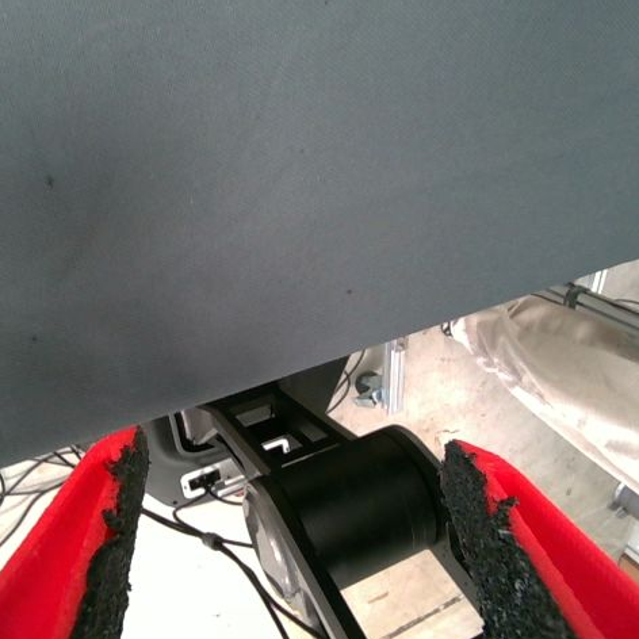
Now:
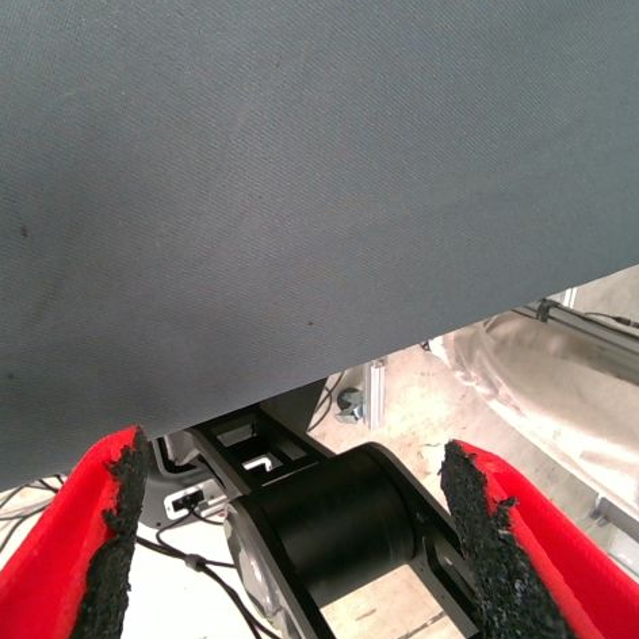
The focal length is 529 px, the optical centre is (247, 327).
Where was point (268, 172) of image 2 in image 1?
[311, 124]
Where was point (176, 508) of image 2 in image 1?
[193, 487]
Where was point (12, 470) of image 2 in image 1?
[35, 439]
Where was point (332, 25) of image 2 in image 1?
out of view
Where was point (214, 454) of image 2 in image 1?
[233, 433]
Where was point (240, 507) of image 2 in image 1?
[260, 486]
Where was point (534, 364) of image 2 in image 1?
[559, 351]
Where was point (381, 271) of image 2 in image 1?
[426, 237]
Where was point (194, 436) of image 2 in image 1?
[212, 415]
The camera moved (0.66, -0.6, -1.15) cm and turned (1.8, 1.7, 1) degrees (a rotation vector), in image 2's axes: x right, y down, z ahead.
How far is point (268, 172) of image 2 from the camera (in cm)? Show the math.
In image 1: (311, 124)
Lens distortion: small
Corrected for the turn = (311, 124) rotated by (-1.8, -1.7, -1) degrees = (291, 142)
Disparity in y = 142 − 172 = -30 px
Pixels from centre = 142 − 327 = -185 px
Depth = (focal length × move down − pixels from centre × move ahead) / disparity = (529 × (-0.6) − (-185) × (-1.15)) / (-30) = (-317.4 − 212.75) / (-30) = -530.15 / (-30) = 17.7 cm
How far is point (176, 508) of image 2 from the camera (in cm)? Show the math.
In image 1: (193, 487)
Lens distortion: small
Corrected for the turn = (193, 487) rotated by (-1.8, -1.7, -1) degrees = (179, 507)
Disparity in x = 179 − 176 = 3 px, too small to triangulate
Estimated depth ≈ 93.0 cm
